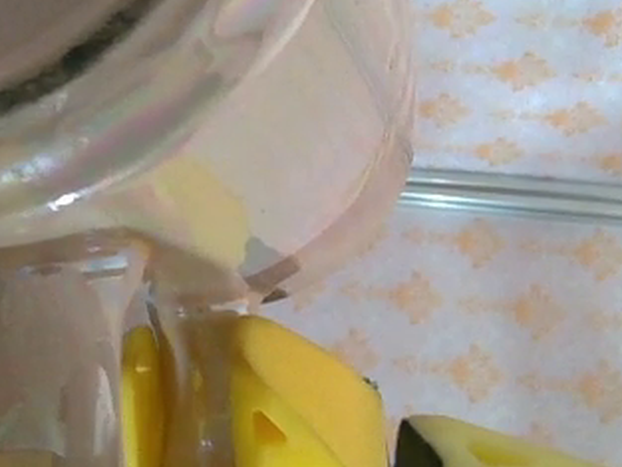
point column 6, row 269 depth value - 2.8 in
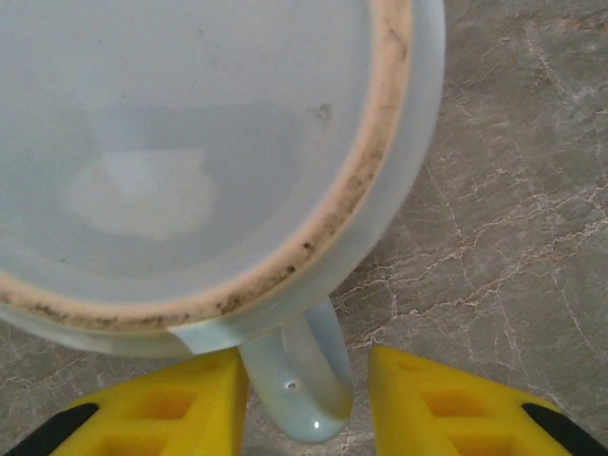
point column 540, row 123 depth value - 5.2 in
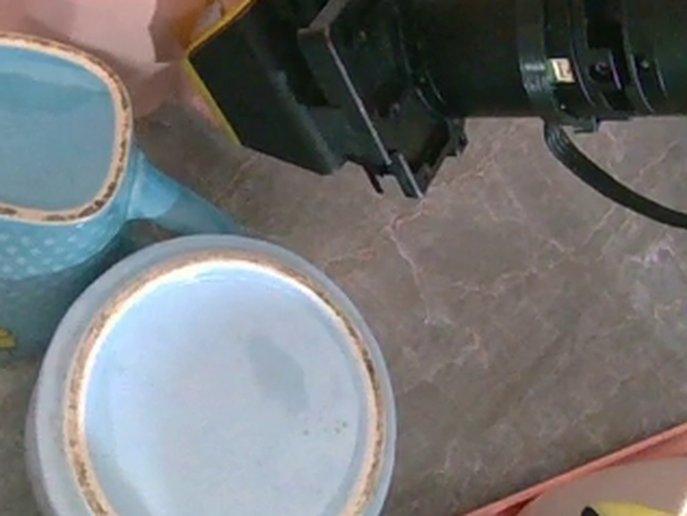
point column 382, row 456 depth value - 9.6 in
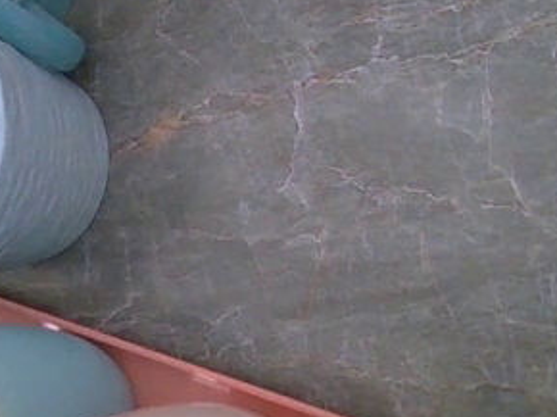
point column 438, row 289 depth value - 11.1 in
